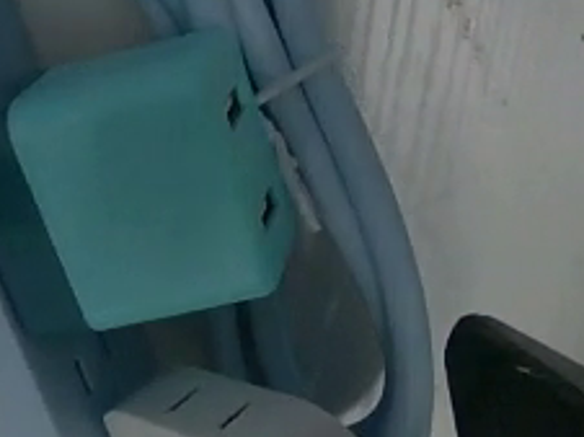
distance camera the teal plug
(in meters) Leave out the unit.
0.148
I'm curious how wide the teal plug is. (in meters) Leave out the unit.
0.037
